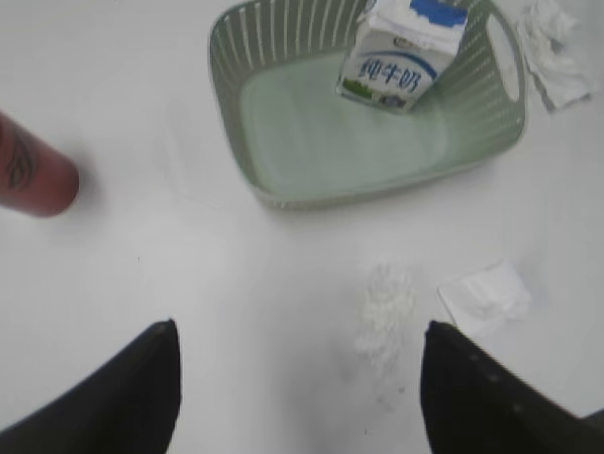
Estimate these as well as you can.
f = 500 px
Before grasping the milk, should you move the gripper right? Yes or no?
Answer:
Yes.
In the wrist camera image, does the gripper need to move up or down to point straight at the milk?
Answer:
Up.
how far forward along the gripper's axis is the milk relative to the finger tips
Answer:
266mm.
